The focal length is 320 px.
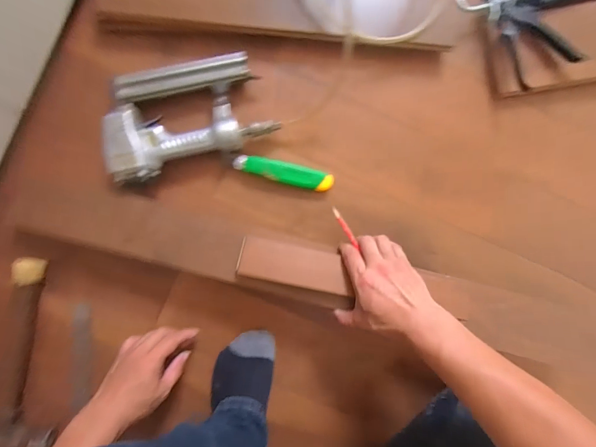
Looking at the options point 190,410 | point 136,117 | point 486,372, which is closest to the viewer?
point 486,372

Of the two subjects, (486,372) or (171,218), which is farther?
(171,218)

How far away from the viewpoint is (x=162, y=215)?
0.492m

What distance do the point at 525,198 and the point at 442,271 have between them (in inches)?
7.65

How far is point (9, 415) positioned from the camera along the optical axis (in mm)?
508

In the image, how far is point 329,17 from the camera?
50.8cm

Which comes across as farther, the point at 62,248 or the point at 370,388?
the point at 370,388

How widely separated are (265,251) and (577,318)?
1.608 feet

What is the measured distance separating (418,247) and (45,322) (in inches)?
24.79

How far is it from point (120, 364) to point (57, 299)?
17.0cm

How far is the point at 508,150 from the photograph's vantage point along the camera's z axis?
558 millimetres

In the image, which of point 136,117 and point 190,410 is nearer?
point 136,117

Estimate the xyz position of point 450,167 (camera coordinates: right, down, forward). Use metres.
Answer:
(0.262, -0.097, 0.557)

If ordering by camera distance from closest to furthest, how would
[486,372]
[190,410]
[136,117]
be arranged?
[486,372] < [136,117] < [190,410]

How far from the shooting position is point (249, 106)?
0.521 m

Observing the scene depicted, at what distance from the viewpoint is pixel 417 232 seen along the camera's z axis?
22.14 inches

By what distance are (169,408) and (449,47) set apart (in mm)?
742

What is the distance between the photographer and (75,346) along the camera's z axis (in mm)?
522

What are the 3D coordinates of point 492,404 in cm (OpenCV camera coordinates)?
(19.2, 17.9, 32.0)

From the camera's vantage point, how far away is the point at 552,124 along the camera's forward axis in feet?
1.819

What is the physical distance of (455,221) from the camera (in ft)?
1.838

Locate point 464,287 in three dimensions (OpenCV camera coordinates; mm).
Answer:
(239, 92, 465)

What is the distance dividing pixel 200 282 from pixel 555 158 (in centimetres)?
65.1
